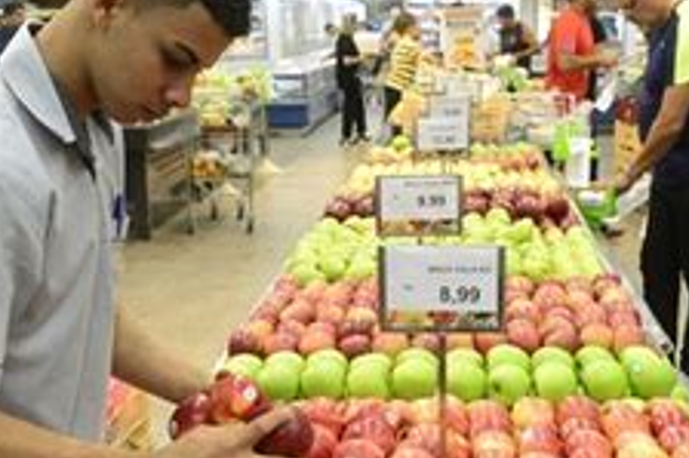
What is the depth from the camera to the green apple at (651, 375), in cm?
285.5
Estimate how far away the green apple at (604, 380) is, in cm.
283.4
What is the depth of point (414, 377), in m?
2.838
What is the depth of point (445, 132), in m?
6.266
